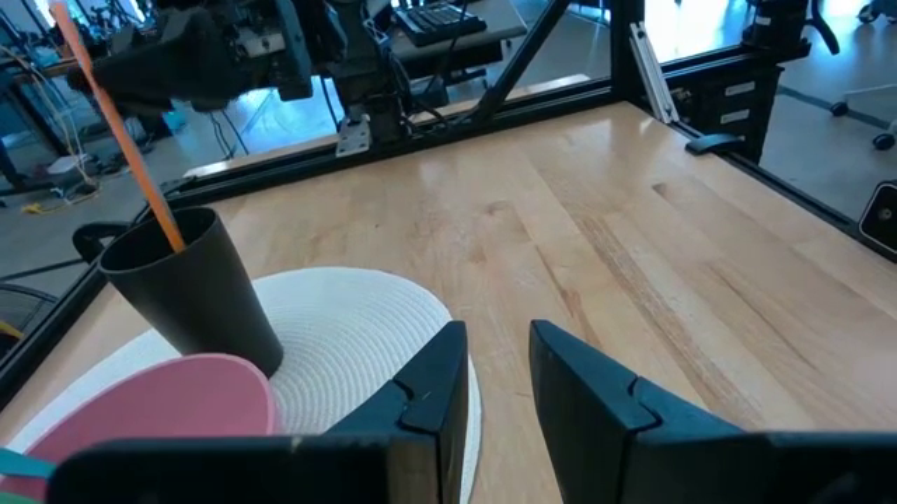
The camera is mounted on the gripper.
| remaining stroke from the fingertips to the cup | 17 centimetres |
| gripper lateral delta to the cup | 18 centimetres left |
